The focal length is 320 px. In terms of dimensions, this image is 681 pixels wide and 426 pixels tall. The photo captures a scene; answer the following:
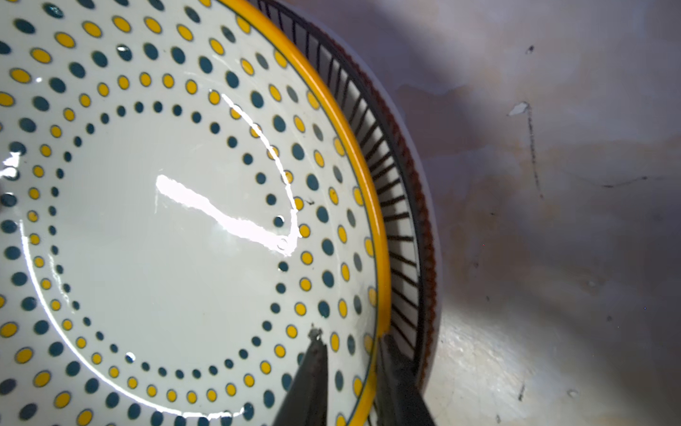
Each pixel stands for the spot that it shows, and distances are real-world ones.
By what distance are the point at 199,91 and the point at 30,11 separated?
2.55 inches

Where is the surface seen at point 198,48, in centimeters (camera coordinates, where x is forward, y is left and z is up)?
(11.8, 5.4, 5.9)

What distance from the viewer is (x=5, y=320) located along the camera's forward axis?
6.35 inches

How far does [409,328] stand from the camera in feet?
0.328

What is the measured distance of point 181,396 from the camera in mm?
164

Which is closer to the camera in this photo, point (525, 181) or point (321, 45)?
point (321, 45)

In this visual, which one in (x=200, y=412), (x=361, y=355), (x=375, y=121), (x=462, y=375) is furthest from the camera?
(x=200, y=412)

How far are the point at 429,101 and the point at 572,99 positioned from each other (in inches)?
2.00

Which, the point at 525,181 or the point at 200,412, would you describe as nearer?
the point at 525,181

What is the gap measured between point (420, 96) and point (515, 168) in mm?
46

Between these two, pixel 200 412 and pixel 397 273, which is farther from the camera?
pixel 200 412

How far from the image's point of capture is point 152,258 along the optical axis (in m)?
0.157

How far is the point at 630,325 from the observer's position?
114mm

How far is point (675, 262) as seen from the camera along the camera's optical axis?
0.346ft

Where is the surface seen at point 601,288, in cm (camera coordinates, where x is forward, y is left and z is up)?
(11.5, -9.3, -2.5)

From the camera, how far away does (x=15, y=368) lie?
162 millimetres

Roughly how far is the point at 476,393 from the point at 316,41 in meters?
0.142

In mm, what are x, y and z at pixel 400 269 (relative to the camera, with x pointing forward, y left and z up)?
(99, -18, -15)

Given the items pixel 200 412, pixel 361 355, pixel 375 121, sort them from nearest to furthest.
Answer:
pixel 375 121 → pixel 361 355 → pixel 200 412

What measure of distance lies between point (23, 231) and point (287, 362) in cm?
14.1

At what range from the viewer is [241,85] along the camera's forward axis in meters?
0.120

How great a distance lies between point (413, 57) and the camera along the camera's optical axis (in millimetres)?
127

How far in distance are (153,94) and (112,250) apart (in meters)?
0.075
